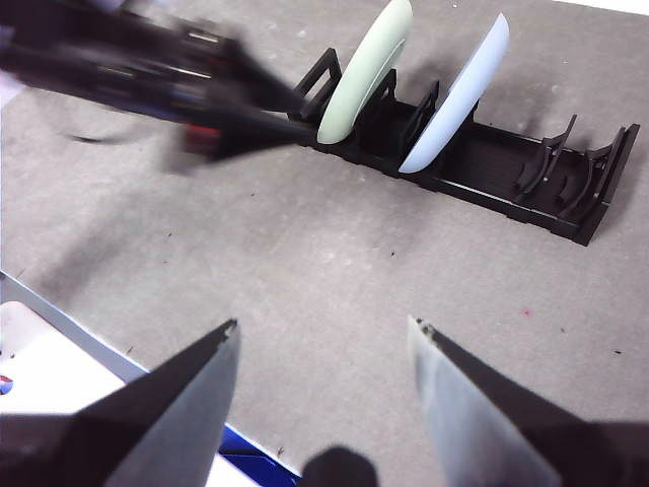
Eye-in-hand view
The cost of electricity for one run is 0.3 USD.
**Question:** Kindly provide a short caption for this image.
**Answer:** Robotic gripper beside plates in a black rack

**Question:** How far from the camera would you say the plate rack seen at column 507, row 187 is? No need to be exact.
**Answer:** Depth: 56 centimeters.

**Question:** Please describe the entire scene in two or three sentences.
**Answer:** A black rack stands on a mottled grey surface and holds a pale green plate and a pale blue plate upright, while its right-hand portion is empty. A dark, blurred mechanical arm or gripper extends from the upper left towards the green plate. Two gripper fingers are visible at the bottom of the view, and part of a white and blue object appears at the lower left.

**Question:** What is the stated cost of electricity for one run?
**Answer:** The stated cost is 0.3 USD.

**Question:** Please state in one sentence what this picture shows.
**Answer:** The picture shows a black rack holding two upright plates on a grey surface, with a blurred dark robotic arm or gripper reaching towards it.

